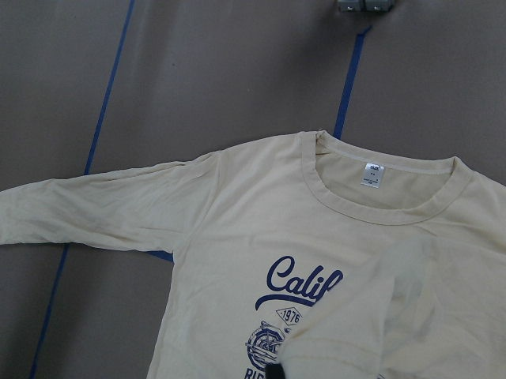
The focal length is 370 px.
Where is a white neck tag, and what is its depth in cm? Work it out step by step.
Position in the image: (373, 173)
Edge pixels: (370, 185), (375, 164)
Size in pixels = sqrt((375 - 370)**2 + (185 - 164)**2) = 22 px
Actual size ~ 2.6 cm
Depth = focal length * actual size / size in pixels = 370 * 2.6 / 22 = 43.7 cm
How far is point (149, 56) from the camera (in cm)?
58.9
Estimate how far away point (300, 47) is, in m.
0.488
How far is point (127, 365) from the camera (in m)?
0.522
